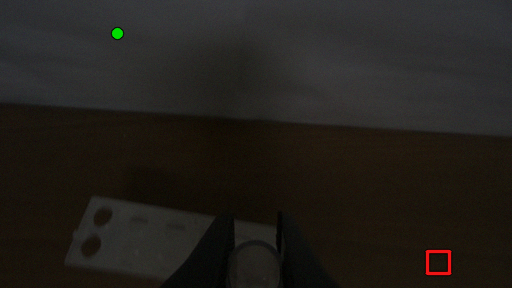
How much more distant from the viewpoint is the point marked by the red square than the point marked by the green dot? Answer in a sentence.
The point marked by the red square is more remote from the camera than the point marked by the green dot by 2.4 in.
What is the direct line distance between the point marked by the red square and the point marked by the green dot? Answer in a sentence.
The real-world distance between the point marked by the red square and the point marked by the green dot is approximately 17.3 in.
